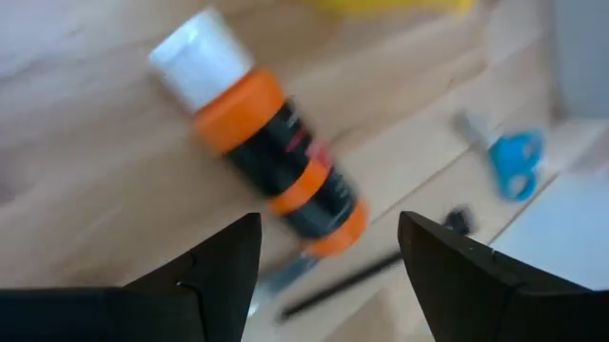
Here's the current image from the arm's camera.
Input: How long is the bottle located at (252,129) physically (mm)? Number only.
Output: 99
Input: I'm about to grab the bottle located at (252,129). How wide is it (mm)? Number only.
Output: 30
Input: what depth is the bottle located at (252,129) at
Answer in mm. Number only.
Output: 101
